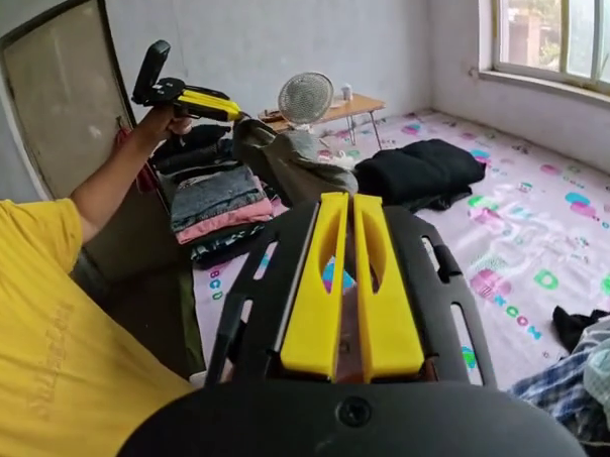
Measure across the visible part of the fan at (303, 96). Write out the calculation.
Real size ≈ 21.5 cm
Endpoints: (287, 80), (322, 115)
Apparent size = √((322 - 287)² + (115 - 80)²) = 49 px
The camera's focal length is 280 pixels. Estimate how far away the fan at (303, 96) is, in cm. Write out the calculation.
Depth = focal length · real size / apparent size = 280 · 21.5 / 49 = 122.9 cm
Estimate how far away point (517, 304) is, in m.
0.723
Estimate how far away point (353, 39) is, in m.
1.883
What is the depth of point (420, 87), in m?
2.320
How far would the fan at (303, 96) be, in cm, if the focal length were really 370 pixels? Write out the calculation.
Depth = focal length · real size / apparent size = 370 · 21.5 / 49 = 162.3 cm
